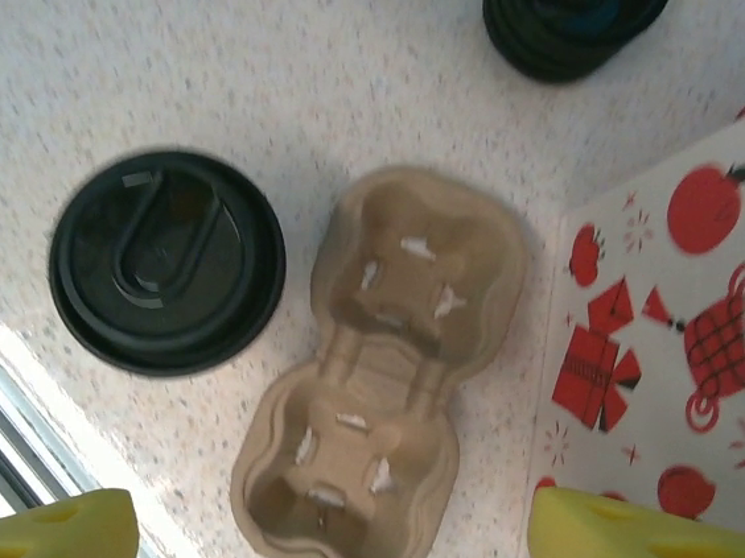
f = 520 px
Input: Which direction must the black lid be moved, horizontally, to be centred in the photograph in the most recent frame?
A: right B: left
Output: A
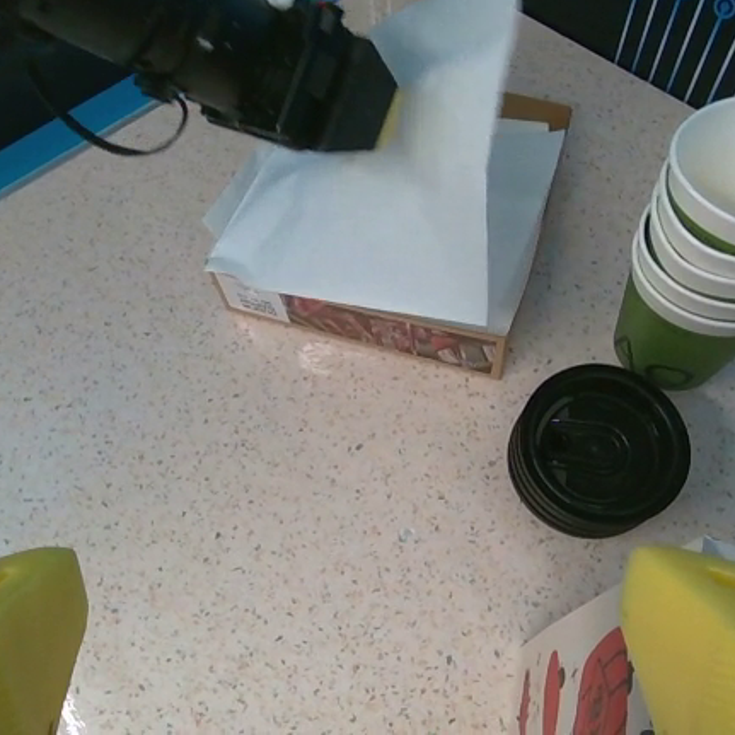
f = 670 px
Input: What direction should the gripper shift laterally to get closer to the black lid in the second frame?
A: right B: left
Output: A
